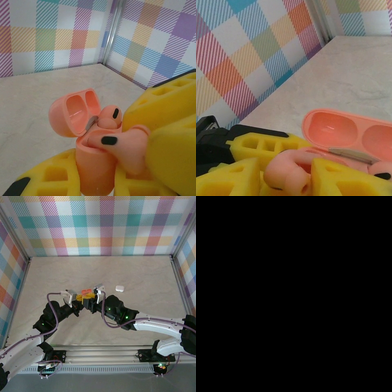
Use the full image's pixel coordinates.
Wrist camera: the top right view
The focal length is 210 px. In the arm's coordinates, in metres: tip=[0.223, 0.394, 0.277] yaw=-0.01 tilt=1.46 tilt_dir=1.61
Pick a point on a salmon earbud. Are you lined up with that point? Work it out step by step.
Salmon earbud: pixel (285, 171)
Going straight down, the gripper lands at: (284, 169)
Error right in the image ≈ 0.004 m
Error up in the image ≈ -0.007 m
Image right, in the arm's axes = (cos(yaw), sin(yaw)) = (cos(-0.01), sin(-0.01)) = (1.000, -0.010)
Image up, in the arm's axes = (-sin(yaw), cos(yaw)) = (0.010, 1.000)
Move = error right * image right + error up * image up = 0.004 * (1.000, -0.010) + (-0.007) * (0.010, 1.000) = (0.004, -0.007) m
Target = tip + move = (0.223, 0.394) + (0.004, -0.007) = (0.227, 0.387) m
Length of the move = sqrt(0.004^2 + (-0.007)^2) = 0.008 m
Lined up (within 0.02 m)? 0.008 < 0.02, so yes
